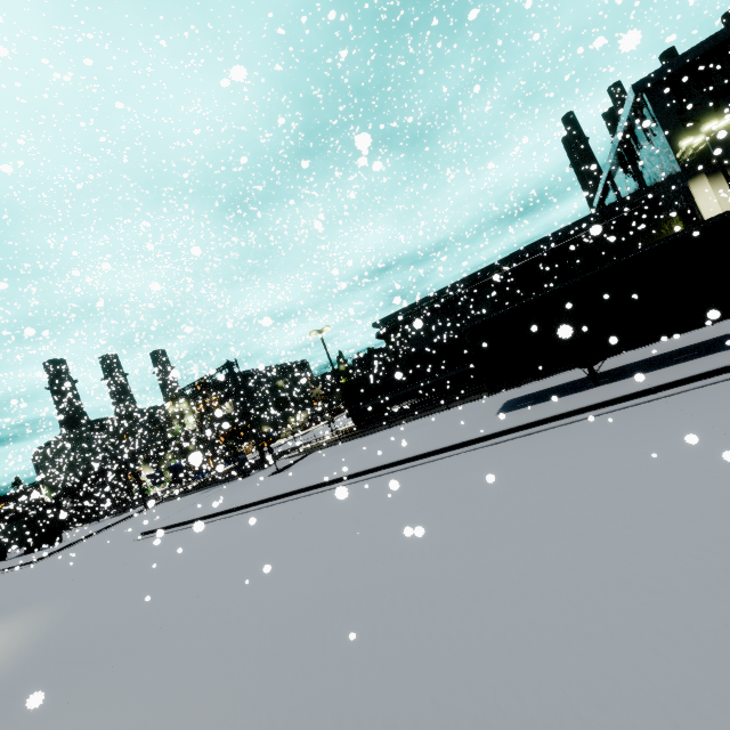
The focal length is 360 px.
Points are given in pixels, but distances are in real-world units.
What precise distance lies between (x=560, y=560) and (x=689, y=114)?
34300mm

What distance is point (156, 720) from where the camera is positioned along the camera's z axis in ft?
15.9

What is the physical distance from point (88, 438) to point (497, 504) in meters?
73.6

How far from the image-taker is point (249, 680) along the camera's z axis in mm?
4902

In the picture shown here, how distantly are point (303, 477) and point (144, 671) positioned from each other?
11.3 metres

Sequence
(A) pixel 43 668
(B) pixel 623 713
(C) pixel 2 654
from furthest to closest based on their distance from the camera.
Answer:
(C) pixel 2 654 → (A) pixel 43 668 → (B) pixel 623 713

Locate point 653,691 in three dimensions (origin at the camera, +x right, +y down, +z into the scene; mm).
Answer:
(2259, 2564, 2863)

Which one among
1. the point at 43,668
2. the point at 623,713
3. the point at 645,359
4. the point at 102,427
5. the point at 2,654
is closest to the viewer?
the point at 623,713

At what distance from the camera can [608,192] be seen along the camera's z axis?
4712 cm

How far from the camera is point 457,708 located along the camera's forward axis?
11.0 feet

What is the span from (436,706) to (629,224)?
43231mm

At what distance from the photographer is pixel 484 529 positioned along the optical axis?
6406mm

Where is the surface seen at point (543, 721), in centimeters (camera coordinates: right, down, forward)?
(146, 291, 298)

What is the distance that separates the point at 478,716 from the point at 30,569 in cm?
3544

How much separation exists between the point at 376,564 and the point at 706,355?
37.8 feet

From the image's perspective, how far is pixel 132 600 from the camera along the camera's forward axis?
1016cm

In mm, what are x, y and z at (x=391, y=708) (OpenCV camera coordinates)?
(266, 3412, 3621)

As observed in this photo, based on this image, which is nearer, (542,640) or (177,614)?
(542,640)

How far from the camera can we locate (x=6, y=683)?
795cm

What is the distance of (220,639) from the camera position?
246 inches

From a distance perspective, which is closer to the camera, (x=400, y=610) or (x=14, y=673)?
(x=400, y=610)

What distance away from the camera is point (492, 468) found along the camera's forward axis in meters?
9.33

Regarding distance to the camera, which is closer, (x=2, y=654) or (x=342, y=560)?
(x=342, y=560)
